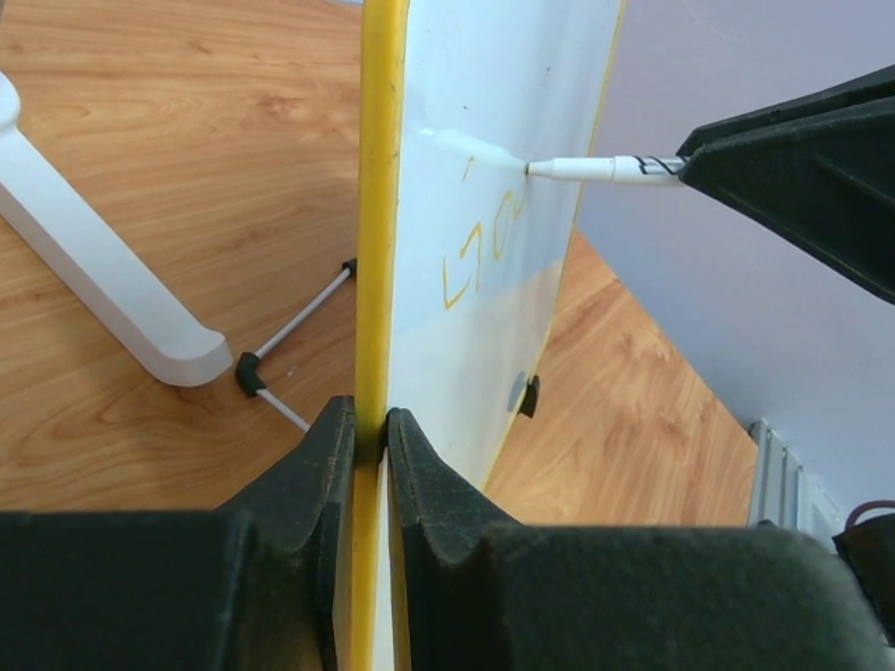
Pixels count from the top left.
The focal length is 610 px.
[request] The gripper needs to line up with the whiteboard seen at [505, 59]; what side-to-side move does that take? Tell me briefly.
[reply] That's 3.4 centimeters right.
[request] how much to nudge the hand left or right for the white marker seen at [645, 171]
Tell me briefly.
[reply] That's 9.1 centimeters right.
[request] How far in the gripper's pointing direction does the whiteboard seen at [505, 59] lie beyond the fingertips? Tell me briefly.
[reply] The whiteboard seen at [505, 59]: 7.8 centimeters.
[request] Going 20 centimeters along the direction the fingers point: short of the white marker seen at [645, 171] still?
[reply] no
